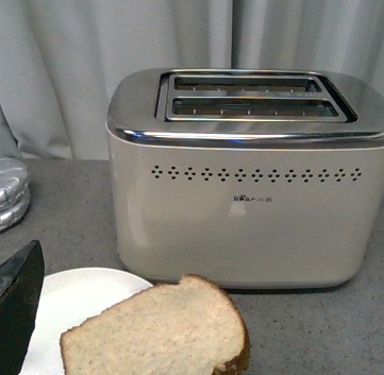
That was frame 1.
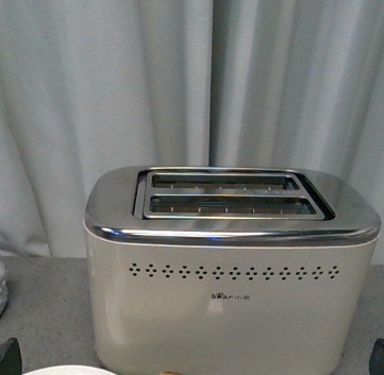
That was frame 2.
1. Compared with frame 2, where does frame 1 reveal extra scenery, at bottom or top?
Bottom.
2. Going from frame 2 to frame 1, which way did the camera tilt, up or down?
Down.
